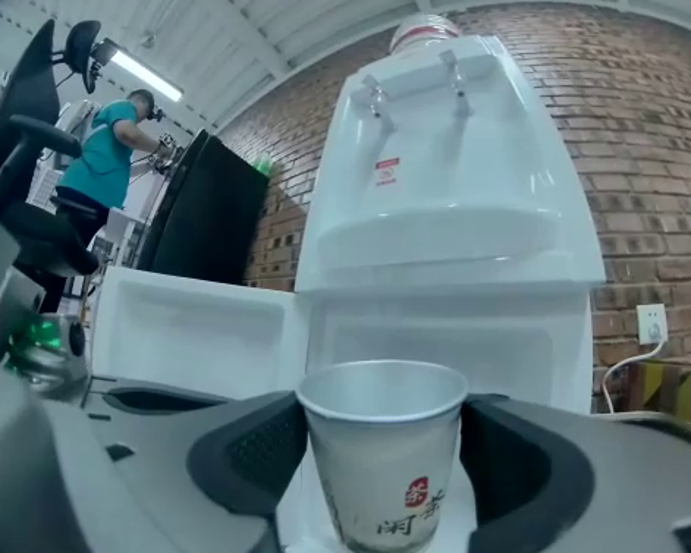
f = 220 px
Say whether the surface at (308,115) is located less than 0.7 meters from the camera that shot this. Return a boolean.
Answer:
False
Who's closer to the camera, the surface at (578,371) or the surface at (440,106)?
Answer:
The surface at (578,371).
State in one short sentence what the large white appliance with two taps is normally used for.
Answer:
It is used for dispensing drinking water.
Depth-wise, the surface at (247,140) or the surface at (248,247): which comes first?
Answer:
The surface at (248,247).
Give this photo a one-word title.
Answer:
Hydration
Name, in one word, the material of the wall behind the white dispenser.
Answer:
Brick
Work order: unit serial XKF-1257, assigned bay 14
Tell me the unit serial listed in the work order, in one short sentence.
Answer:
The unit serial is XKF-1257.
Estimate the distance between the camera and the upright paper cup at (379,421).
Answer:
0.057 meters.
